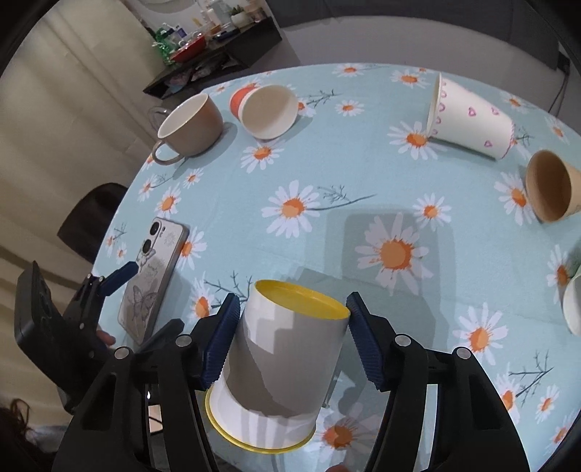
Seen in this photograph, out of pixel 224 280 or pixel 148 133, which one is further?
pixel 148 133

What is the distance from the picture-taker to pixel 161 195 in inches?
12.24

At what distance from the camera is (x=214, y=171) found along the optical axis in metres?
0.28

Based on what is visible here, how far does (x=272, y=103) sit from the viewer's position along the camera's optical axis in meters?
0.24

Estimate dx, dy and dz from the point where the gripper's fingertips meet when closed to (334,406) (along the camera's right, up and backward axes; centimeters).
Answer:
(3.2, -8.8, -0.4)

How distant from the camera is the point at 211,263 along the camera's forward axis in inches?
8.71

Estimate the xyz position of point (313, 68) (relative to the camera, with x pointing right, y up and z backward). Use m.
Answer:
(0.045, 0.322, -0.323)

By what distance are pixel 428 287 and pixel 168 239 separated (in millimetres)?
276

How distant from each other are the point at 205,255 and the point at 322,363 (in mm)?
178

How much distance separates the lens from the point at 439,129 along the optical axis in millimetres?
156

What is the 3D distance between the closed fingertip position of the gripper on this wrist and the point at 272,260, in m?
0.07

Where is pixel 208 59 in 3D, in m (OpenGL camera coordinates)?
(-0.327, 0.733, -0.631)

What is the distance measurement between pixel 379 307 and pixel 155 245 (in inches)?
10.25

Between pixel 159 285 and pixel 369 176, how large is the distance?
0.837 feet

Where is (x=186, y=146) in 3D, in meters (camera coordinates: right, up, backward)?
(-0.153, 0.140, -0.283)

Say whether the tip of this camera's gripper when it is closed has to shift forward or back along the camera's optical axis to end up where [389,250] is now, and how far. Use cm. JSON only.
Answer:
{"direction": "forward", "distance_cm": 3.7}

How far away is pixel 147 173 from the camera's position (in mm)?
369

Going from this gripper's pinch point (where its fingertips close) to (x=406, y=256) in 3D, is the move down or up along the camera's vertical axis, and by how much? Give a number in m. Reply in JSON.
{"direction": "up", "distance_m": 0.025}

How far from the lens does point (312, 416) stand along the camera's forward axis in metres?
0.09

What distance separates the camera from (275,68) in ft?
2.74

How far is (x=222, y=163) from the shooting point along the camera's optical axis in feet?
0.92

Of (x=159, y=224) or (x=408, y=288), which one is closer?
(x=408, y=288)

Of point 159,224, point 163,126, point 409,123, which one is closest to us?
point 409,123

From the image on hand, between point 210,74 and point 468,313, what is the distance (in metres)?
1.04

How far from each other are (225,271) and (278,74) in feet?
1.28

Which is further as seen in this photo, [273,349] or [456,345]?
[456,345]

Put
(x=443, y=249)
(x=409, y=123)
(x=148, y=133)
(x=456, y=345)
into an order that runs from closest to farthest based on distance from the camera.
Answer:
(x=456, y=345) < (x=443, y=249) < (x=409, y=123) < (x=148, y=133)
